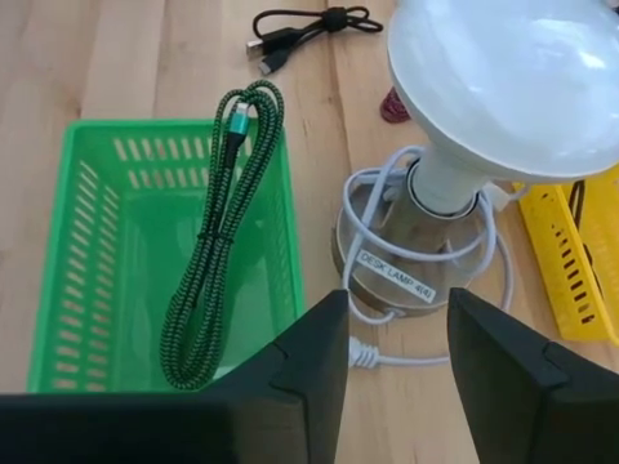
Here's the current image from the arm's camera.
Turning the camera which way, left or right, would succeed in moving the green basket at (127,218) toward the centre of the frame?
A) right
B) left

B

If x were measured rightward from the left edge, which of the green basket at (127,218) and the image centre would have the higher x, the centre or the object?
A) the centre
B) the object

A

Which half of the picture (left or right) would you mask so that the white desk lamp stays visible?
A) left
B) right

A

